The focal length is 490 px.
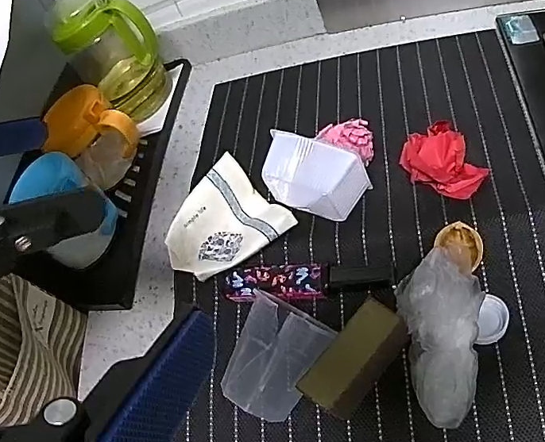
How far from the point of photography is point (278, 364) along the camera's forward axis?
28.2 centimetres

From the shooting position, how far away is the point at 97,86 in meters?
0.50

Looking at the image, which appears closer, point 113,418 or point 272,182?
point 113,418

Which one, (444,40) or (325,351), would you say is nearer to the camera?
(325,351)

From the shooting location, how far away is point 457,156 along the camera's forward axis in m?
0.31

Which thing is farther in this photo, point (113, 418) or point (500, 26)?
point (500, 26)

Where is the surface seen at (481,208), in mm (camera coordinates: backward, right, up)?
(-327, 148, 8)

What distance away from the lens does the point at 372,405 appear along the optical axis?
0.29 meters

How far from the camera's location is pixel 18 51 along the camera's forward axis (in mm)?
443

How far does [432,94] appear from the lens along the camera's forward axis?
0.40 m

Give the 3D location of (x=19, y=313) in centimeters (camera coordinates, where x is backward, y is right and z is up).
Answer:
(-36.2, -21.4, -7.8)

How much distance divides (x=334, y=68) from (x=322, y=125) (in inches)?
3.07

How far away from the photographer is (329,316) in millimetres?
335

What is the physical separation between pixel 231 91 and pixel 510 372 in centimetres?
38.4

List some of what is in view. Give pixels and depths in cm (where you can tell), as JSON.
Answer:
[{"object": "crumpled clear bag", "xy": [443, 341]}, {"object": "white plastic tray", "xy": [316, 171], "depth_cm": 34.3}, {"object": "cream paper pouch", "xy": [229, 230], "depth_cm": 37.5}, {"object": "patterned wrapper", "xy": [276, 282]}, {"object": "brown box", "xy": [356, 357], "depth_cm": 26.1}, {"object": "clear plastic cup", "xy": [272, 357]}]

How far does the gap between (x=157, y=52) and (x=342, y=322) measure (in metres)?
0.35

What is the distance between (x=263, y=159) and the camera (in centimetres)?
43.1

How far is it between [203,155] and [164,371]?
1.255 ft
